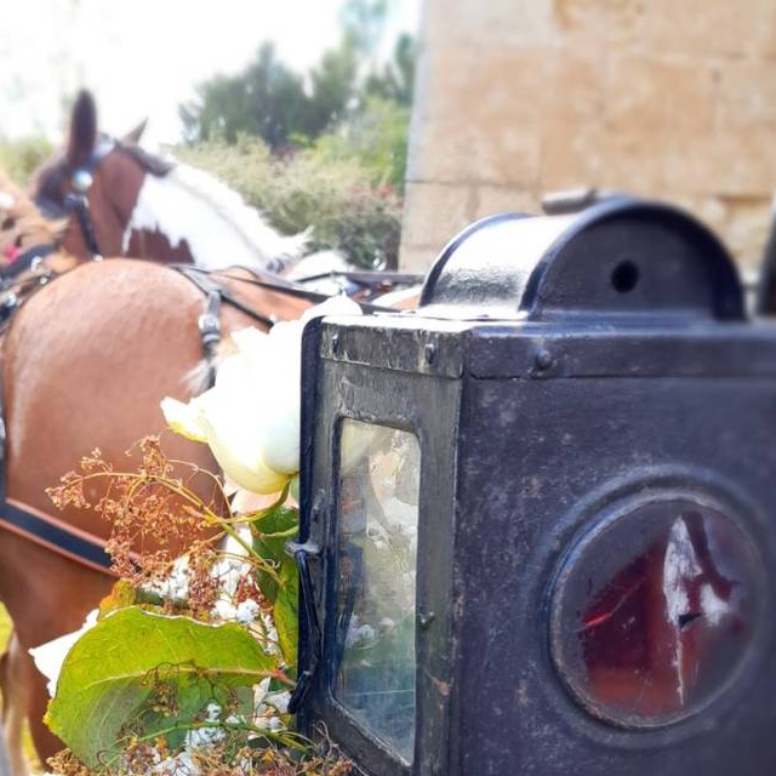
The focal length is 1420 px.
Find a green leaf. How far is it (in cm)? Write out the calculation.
Pixel: (141, 667)
Opposite edges: (46, 713), (255, 640)
Size in the image = sqrt((255 - 46)**2 + (713 - 640)**2) = 221 px
Real size ~ 7.8 cm
Depth = focal length * real size / size in the image = 1420 * 7.8 / 221 = 50.1 cm
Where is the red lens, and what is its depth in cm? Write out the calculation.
Pixel: (656, 612)
Opposite edges: (593, 712), (722, 513)
Size in the image = sqrt((722 - 593)**2 + (712 - 513)**2) = 237 px
Real size ~ 7.6 cm
Depth = focal length * real size / size in the image = 1420 * 7.6 / 237 = 45.5 cm
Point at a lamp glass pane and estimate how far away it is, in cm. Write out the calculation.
Pixel: (378, 580)
Opposite edges: (374, 424), (378, 737)
Size in the image = sqrt((378 - 374)**2 + (737 - 424)**2) = 313 px
Real size ~ 10.9 cm
Depth = focal length * real size / size in the image = 1420 * 10.9 / 313 = 49.5 cm
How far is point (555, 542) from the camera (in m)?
0.45
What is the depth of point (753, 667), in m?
0.46
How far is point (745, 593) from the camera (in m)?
0.46
